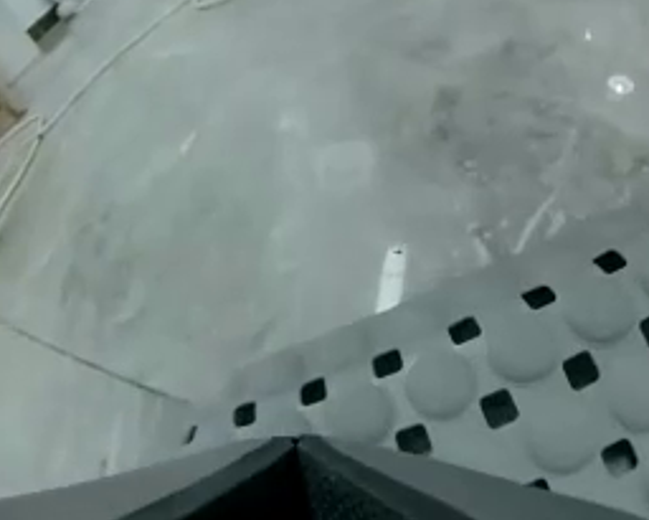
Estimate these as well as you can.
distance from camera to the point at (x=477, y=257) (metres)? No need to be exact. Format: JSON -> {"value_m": 0.16}
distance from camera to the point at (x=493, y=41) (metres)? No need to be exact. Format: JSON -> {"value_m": 0.23}
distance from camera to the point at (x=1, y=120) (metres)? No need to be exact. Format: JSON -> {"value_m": 0.77}
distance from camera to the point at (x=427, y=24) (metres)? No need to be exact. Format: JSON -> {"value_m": 0.26}
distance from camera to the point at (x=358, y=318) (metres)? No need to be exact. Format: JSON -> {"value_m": 0.17}
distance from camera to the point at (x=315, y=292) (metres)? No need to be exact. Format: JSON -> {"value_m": 0.18}
